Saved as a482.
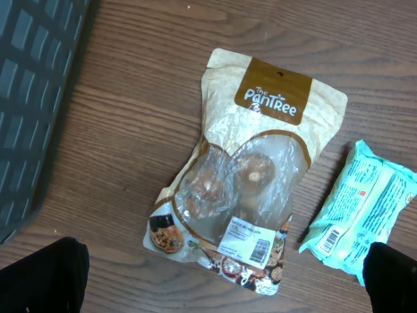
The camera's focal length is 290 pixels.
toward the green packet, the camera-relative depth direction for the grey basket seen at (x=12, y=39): farther
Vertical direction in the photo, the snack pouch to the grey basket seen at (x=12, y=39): up.
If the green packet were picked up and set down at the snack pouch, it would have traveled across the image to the left.
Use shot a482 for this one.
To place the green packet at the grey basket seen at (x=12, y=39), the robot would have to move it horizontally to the left in the image.
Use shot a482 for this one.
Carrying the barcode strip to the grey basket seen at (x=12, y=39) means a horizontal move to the left in the frame.
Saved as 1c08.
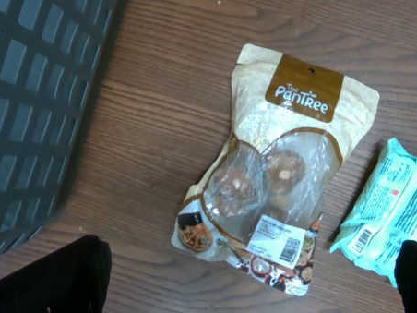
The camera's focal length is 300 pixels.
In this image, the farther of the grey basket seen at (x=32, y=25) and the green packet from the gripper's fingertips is the green packet.
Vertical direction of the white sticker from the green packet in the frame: down
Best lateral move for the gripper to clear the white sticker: left.
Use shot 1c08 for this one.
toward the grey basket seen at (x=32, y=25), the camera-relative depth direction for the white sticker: closer
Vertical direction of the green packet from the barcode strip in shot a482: up
